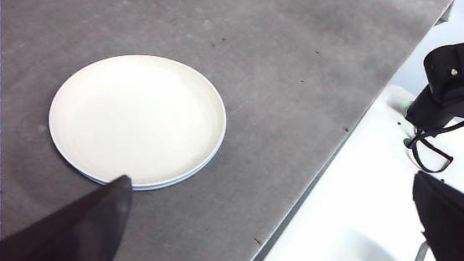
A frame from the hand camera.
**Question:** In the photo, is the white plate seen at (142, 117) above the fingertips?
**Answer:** yes

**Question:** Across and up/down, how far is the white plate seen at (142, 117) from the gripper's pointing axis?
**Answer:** left by 174 mm, down by 135 mm

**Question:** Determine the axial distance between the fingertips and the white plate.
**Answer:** approx. 352 mm

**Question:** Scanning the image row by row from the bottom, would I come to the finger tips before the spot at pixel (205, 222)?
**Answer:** no

